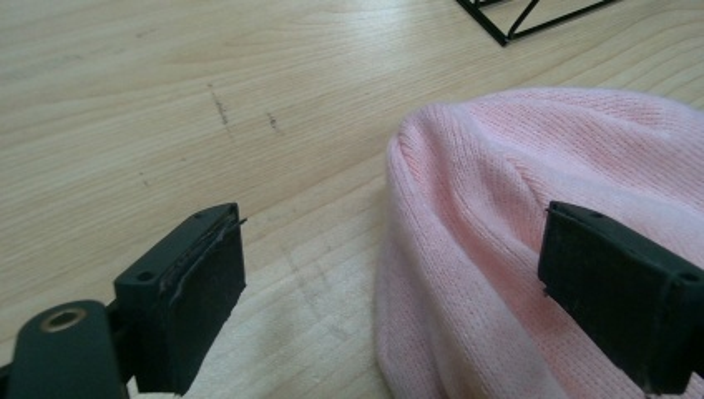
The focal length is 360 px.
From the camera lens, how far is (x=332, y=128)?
177 millimetres

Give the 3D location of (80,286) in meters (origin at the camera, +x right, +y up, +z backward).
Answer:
(-0.105, -0.034, -0.138)

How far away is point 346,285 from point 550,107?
12.2 centimetres

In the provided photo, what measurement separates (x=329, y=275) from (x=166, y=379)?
0.275 ft

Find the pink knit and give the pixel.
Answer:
(530,241)

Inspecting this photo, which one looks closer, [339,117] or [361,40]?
[339,117]

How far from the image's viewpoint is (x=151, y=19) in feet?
0.68

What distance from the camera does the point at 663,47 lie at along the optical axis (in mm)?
216

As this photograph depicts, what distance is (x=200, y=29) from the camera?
206 mm

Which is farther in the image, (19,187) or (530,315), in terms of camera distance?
(19,187)

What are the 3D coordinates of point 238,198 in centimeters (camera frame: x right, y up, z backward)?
(-5.0, 0.0, -15.8)

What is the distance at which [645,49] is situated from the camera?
21.5 cm

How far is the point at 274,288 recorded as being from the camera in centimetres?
14.1

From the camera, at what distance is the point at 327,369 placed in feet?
0.42

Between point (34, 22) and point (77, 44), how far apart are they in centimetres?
3.2

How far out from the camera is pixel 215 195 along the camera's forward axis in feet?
0.52

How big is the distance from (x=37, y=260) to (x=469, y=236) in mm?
169

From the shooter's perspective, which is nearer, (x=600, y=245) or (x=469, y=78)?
(x=600, y=245)
